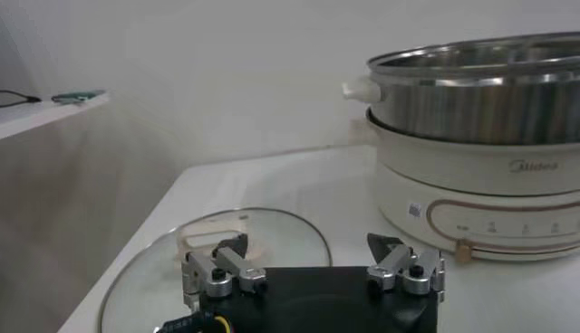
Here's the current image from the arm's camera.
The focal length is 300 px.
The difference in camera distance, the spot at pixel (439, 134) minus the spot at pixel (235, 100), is -39.2 centimeters.
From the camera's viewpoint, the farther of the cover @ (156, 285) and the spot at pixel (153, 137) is the spot at pixel (153, 137).
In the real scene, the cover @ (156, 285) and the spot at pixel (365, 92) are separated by 35.5 centimeters, point to point.
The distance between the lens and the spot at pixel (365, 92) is 36.2 centimeters.
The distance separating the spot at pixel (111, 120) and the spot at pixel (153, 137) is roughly 10.5 centimeters.
